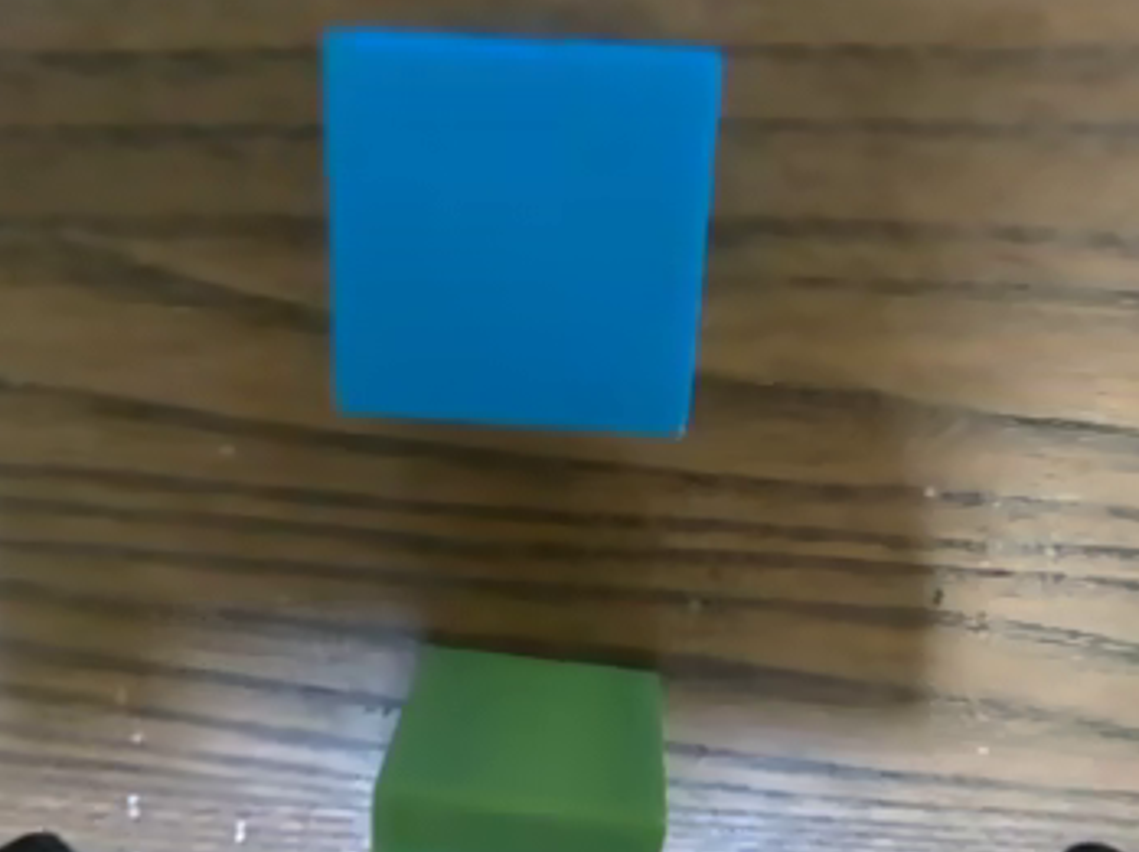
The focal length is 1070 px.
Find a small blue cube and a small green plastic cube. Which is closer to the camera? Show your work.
Small blue cube: pixel (517, 148), depth: about 7.2 cm
Small green plastic cube: pixel (517, 847), depth: about 9.4 cm
Depths: 7.2 < 9.4
Closer to the camera: small blue cube
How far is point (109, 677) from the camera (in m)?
0.121
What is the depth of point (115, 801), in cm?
12.8
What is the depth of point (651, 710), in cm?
11.0
